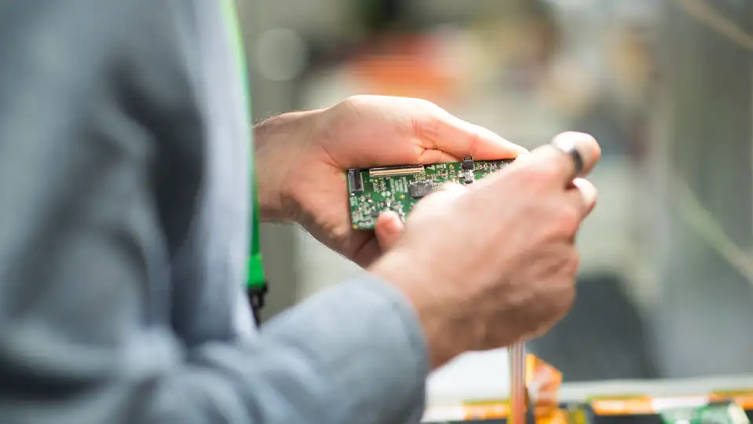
Along the viewing direction, how far away is pixel column 485, row 194? A rough figure will do. -> Pixel column 485, row 194 is at a depth of 42 cm.
Along the viewing direction, how far away is the board edge connector at column 396, row 170? A rough figure will do. -> The board edge connector at column 396, row 170 is at a depth of 52 cm.
Along the viewing direction, how far away is the electronic component at column 406, row 186? A rough figure will do. -> The electronic component at column 406, row 186 is at a depth of 51 cm.
Along the viewing direction, how far away is pixel column 228, row 310? A rough figure will do. -> Pixel column 228, row 310 is at a depth of 41 cm.
Along the viewing direction, how far away is pixel column 316, row 134? A rough figure will do. -> Pixel column 316, row 134 is at a depth of 55 cm.
Along the viewing direction, how far away is pixel column 363, row 235? A rough figure will do. -> Pixel column 363, row 235 is at a depth of 53 cm.
Find the real distance, not the image one, between the electronic component at column 406, row 186 and pixel column 485, row 194. A rough figure will do. -> The vector from the electronic component at column 406, row 186 to pixel column 485, row 194 has a length of 10 cm.
